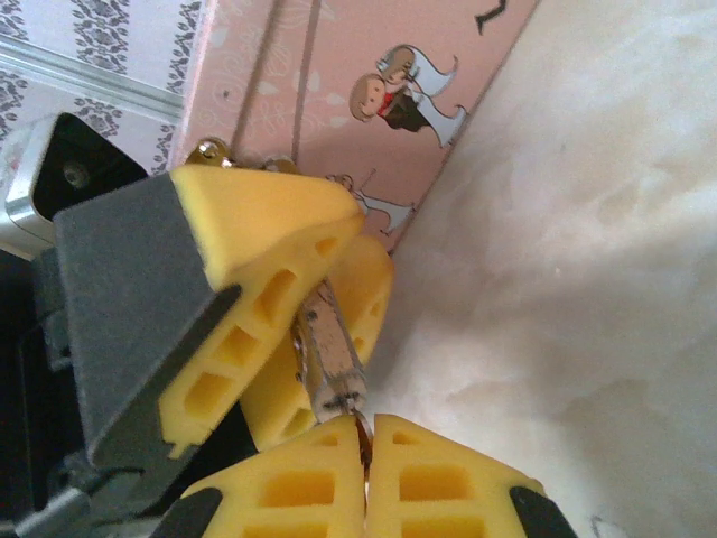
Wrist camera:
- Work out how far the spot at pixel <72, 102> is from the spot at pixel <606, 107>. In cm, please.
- 84.6 centimeters
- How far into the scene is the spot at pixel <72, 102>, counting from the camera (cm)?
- 71.7 centimeters
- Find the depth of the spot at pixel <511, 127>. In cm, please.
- 12.9 centimeters
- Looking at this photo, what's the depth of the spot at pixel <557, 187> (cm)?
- 11.0 centimeters
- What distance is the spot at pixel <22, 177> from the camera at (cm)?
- 12.8 centimeters
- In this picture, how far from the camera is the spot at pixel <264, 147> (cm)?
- 12.6 centimeters
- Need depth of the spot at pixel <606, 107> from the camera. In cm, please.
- 10.1 centimeters
